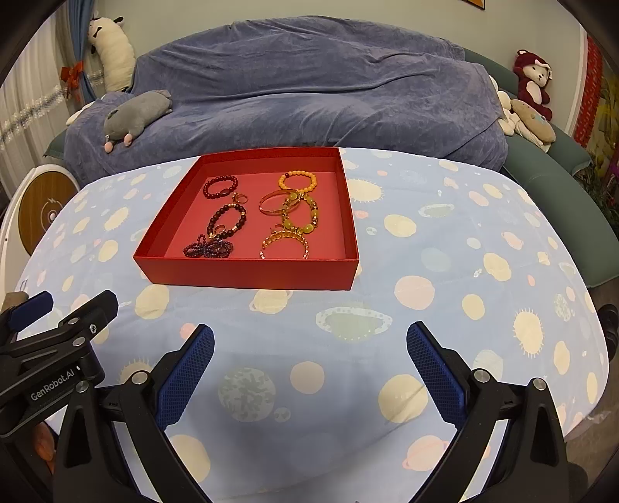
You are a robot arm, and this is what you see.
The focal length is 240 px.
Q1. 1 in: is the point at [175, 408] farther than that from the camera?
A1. yes

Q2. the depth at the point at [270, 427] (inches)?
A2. 6.3

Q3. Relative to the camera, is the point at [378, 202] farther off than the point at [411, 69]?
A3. no

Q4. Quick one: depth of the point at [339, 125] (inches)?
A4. 30.6

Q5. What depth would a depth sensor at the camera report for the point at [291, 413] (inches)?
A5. 6.6

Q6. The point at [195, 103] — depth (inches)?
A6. 39.3

